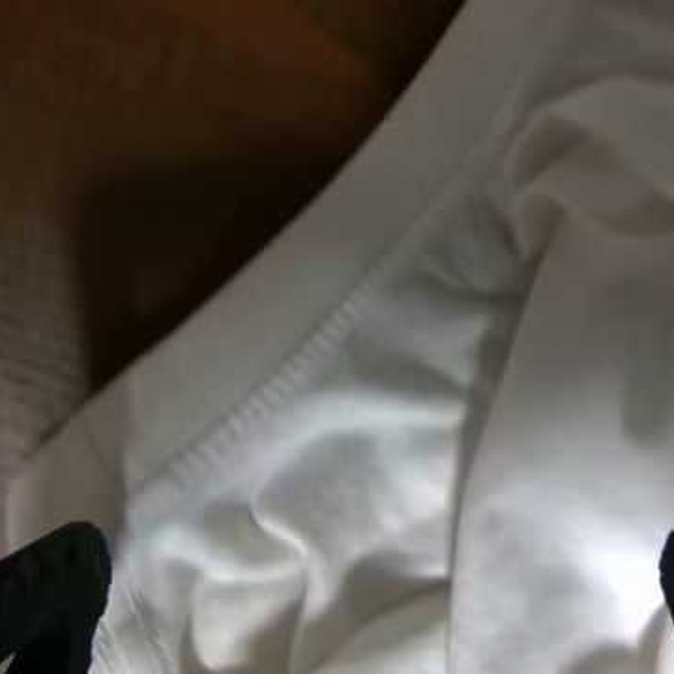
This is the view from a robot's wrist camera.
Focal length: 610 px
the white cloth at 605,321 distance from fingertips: 0.071m.
